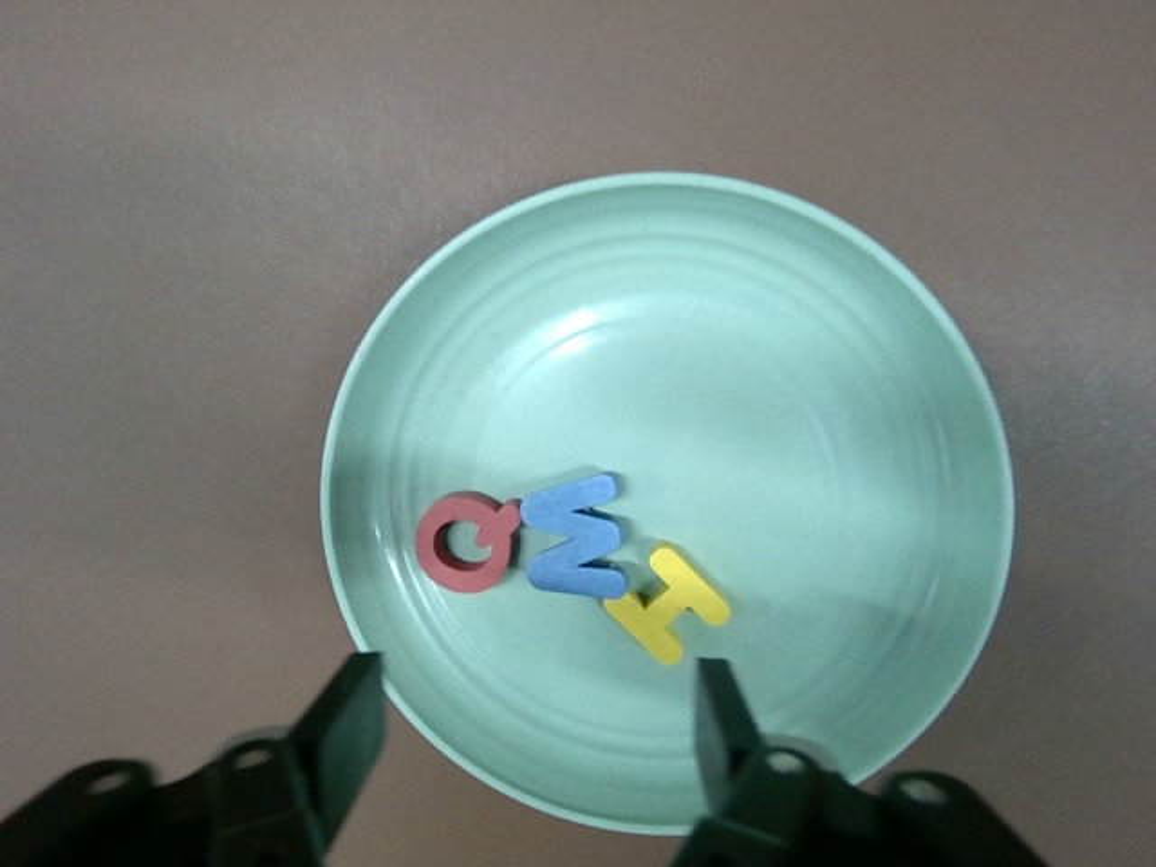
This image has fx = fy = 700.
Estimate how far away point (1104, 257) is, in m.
0.201
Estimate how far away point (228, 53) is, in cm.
21.8
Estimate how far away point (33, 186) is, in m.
0.233
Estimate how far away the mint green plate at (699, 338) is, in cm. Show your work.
Real span ≈ 19.8 cm
Edges: (336, 592), (993, 400)
Span in the image = √((993 − 336)² + (592 − 400)²) = 684 px
Distance = focal length × real span / span in the image = 700 × 19.8 / 684 = 20.3 cm
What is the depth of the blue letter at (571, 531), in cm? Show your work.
Real span ≈ 3.5 cm
Edges: (567, 482), (577, 592)
Span in the image = √((577 − 567)² + (592 − 482)²) = 110 px
Distance = focal length × real span / span in the image = 700 × 3.5 / 110 = 22.3 cm
